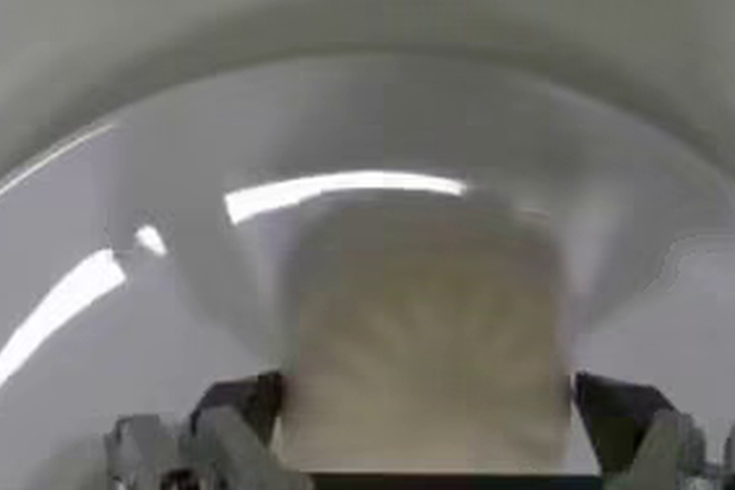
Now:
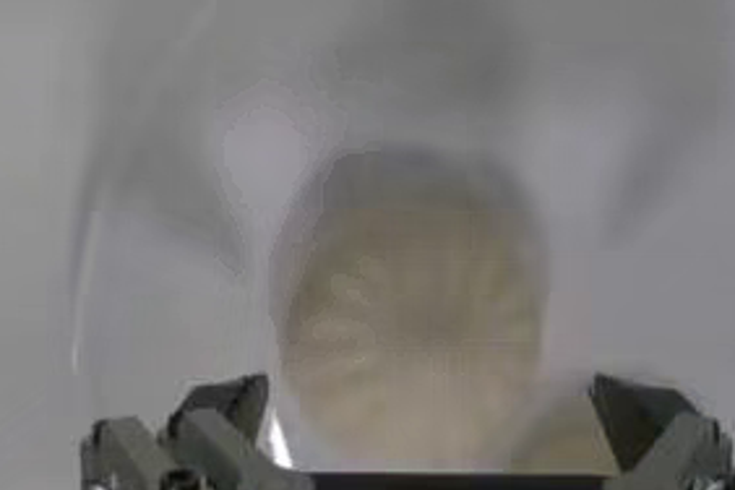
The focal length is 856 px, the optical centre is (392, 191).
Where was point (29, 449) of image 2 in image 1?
out of view
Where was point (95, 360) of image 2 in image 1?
out of view
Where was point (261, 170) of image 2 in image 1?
out of view
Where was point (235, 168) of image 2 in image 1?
out of view
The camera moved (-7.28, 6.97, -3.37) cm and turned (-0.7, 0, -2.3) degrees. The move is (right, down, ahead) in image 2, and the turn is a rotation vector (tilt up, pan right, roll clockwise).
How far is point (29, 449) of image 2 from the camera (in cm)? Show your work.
Same point in image 1: out of view, so can't triangulate
Depth ≈ 26.2 cm
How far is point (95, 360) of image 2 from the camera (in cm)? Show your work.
Same point in image 1: out of view, so can't triangulate
Depth ≈ 26.2 cm
